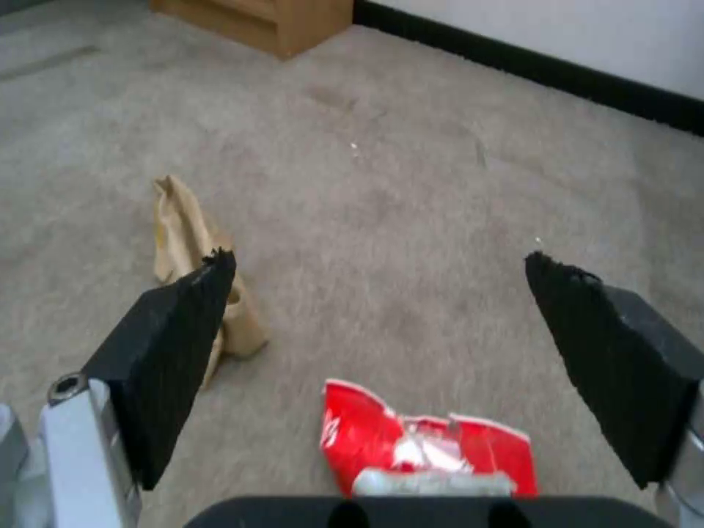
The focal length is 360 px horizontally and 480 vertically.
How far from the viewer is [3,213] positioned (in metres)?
0.399

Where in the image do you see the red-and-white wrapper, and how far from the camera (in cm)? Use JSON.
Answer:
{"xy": [425, 446], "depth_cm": 23.4}

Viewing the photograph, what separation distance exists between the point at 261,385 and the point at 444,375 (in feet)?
0.535

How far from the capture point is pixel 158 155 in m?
0.499

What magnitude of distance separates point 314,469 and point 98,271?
0.272m

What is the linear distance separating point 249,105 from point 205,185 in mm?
197

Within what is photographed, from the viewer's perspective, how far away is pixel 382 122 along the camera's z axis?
63.2 centimetres

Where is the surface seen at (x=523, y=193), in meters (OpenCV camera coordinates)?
(0.254, -0.080, 0.532)

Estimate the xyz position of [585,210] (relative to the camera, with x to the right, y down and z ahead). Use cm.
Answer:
(34.1, -6.1, 52.1)

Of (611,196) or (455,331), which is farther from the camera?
(611,196)

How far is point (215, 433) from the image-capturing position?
0.276 metres

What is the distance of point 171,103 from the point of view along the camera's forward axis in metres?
0.595

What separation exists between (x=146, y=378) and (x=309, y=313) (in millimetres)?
279

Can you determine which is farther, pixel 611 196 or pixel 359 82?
pixel 359 82

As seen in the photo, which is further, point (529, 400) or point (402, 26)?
point (402, 26)

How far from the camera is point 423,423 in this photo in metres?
0.276

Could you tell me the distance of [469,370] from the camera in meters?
0.334

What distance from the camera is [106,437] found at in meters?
0.065
